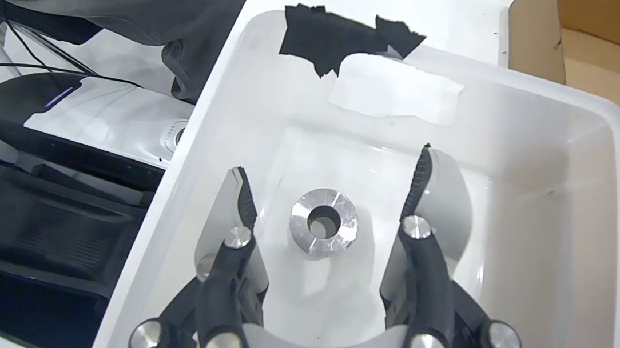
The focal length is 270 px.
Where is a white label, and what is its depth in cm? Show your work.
Location: (396, 90)
Opposite edges: (338, 76), (456, 109)
Size in the image = √((456 − 338)² + (109 − 76)²) = 123 px
Physical size ≈ 7.2 cm
Depth = focal length × physical size / size in the image = 270 × 7.2 / 123 = 15.8 cm
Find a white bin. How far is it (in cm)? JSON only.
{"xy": [611, 117], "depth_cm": 12.6}
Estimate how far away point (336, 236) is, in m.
0.149
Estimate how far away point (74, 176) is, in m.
0.552
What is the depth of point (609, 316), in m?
0.104
